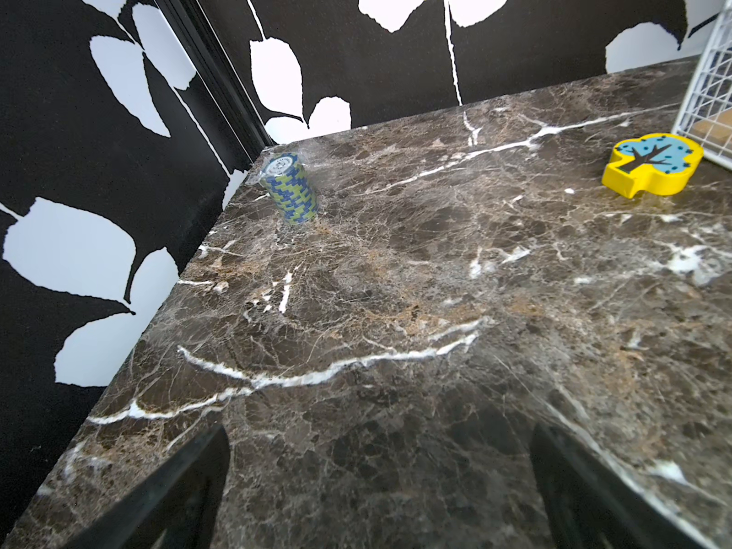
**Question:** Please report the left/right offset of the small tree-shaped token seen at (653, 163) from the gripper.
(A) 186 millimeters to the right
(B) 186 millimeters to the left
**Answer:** (A) 186 millimeters to the right

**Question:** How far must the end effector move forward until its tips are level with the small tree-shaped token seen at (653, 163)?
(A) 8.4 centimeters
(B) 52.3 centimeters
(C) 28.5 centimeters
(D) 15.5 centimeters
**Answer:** (D) 15.5 centimeters

